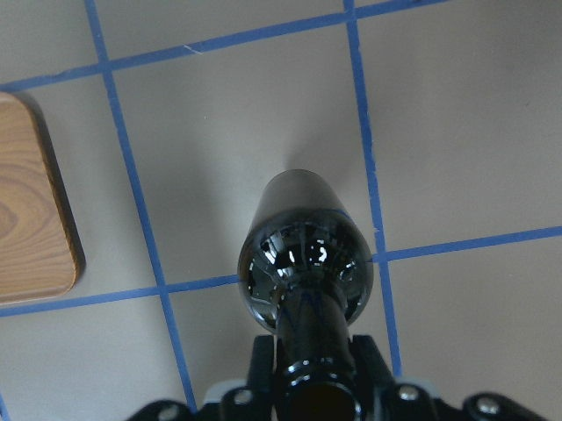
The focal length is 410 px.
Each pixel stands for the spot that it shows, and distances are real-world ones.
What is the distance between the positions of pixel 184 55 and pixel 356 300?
303 millimetres

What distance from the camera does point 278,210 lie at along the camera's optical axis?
0.727 ft

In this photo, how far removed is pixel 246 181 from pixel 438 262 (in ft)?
0.712

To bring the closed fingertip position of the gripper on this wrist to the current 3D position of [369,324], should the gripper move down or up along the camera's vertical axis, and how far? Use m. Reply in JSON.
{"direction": "down", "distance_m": 0.066}

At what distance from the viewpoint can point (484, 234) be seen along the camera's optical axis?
0.416m

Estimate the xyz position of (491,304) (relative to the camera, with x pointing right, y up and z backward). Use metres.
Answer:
(0.221, -0.100, -0.433)

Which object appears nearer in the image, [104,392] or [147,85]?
[147,85]

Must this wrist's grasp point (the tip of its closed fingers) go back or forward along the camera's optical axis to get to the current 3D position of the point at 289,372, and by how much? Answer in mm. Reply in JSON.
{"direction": "back", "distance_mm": 36}

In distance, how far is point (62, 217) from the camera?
437 mm

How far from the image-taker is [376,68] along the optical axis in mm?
387

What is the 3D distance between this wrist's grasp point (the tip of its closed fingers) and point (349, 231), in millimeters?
71

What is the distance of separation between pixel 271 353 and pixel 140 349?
381mm

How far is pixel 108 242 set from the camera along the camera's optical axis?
44.4cm

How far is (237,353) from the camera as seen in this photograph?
1.525ft

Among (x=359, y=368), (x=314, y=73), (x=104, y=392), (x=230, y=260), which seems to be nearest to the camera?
(x=359, y=368)

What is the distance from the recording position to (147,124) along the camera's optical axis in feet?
1.353

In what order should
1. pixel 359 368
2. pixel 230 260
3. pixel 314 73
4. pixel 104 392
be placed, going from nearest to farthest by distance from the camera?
pixel 359 368 < pixel 314 73 < pixel 230 260 < pixel 104 392

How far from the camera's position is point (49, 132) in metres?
0.420

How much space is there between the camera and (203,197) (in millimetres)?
426

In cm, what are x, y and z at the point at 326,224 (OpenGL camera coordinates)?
(2.2, -0.7, -20.4)

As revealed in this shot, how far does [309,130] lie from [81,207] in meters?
0.256

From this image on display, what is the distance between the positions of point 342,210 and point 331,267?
51 mm

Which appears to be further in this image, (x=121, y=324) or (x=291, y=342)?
(x=121, y=324)

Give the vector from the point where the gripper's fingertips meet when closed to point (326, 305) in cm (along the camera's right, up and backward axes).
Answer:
(0.5, 2.0, -0.2)

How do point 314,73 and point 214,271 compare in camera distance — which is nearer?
point 314,73

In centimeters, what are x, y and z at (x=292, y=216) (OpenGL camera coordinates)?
(0.5, -0.3, -20.9)

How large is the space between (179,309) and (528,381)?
39.6 centimetres
